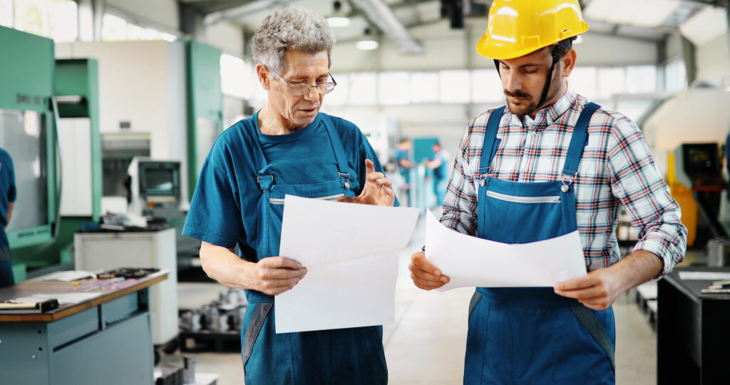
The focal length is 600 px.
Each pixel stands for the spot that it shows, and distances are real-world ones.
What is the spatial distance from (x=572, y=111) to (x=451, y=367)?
333cm

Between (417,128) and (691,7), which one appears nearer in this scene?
(691,7)

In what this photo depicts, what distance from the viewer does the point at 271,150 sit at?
1.58 meters

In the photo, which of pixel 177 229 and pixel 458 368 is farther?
pixel 177 229

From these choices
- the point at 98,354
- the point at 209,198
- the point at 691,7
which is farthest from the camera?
the point at 691,7

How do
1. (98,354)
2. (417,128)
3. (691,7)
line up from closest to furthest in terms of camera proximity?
(98,354) → (691,7) → (417,128)

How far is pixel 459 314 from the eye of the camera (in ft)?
19.5

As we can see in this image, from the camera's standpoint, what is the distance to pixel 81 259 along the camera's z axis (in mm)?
4691

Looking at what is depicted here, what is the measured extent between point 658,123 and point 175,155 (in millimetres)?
7231

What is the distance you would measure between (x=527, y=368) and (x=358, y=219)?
0.57m

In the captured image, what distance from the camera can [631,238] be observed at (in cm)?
877

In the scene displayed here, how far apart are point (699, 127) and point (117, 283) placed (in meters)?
9.06

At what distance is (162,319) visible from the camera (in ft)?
15.4

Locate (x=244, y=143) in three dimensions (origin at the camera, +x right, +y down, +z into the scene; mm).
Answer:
(-313, -127, 1567)

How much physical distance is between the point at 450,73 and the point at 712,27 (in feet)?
24.0

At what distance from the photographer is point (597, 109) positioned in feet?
4.87

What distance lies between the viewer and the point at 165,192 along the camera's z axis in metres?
5.72

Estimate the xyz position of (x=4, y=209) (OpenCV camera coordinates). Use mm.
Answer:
(-2178, 101, 3639)

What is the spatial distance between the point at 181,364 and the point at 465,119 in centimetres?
1419

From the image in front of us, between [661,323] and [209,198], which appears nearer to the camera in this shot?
[209,198]

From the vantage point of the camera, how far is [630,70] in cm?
1670

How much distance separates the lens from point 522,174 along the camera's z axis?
1526mm

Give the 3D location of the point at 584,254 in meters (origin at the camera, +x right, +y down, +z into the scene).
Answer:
(0.53, 0.15, 1.46)
